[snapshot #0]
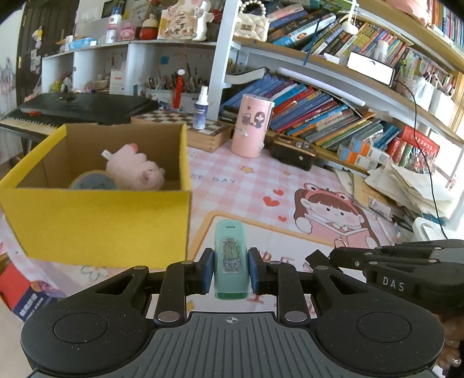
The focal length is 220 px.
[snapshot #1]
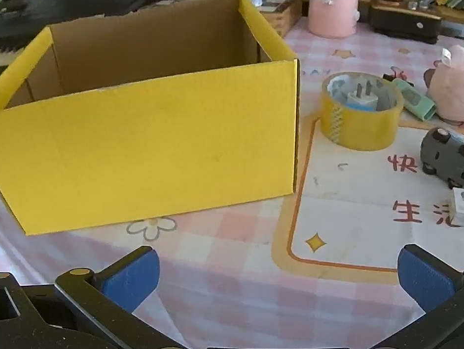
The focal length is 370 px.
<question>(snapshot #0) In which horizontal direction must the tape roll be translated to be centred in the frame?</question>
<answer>right</answer>
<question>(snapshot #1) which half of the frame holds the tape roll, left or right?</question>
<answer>right</answer>
